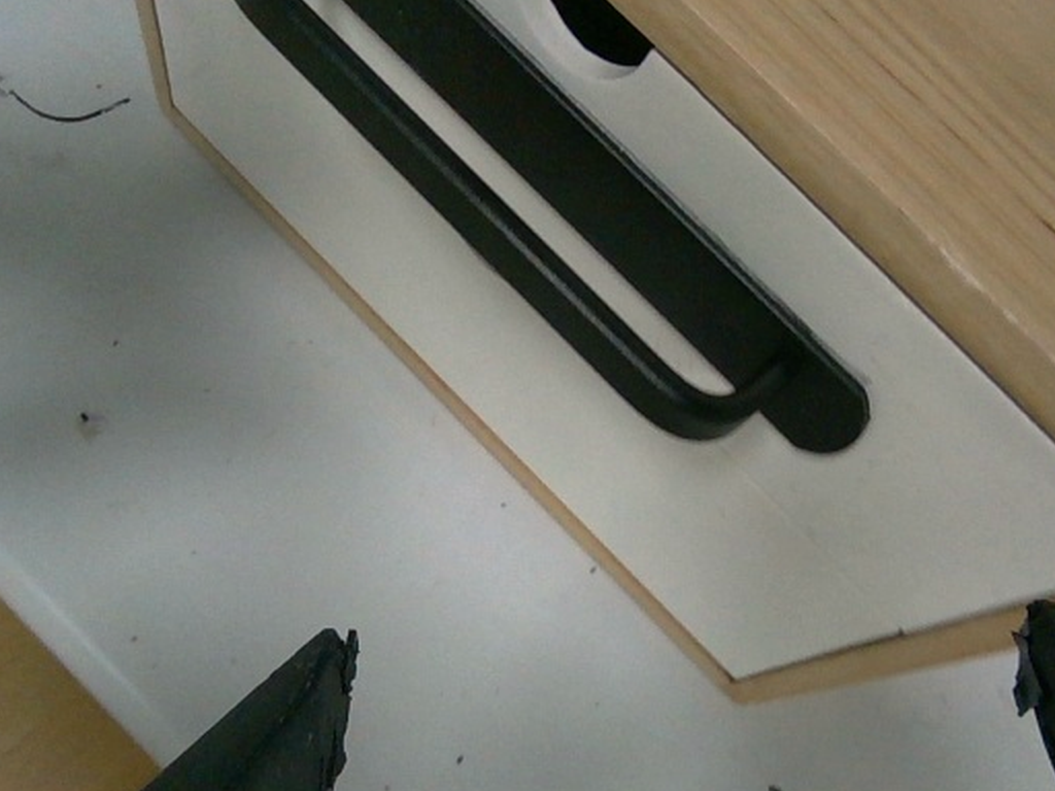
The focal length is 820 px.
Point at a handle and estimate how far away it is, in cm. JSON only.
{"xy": [751, 336], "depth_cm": 18.9}
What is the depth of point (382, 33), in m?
0.21
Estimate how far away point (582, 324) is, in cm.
17.9
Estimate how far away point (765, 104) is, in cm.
15.5
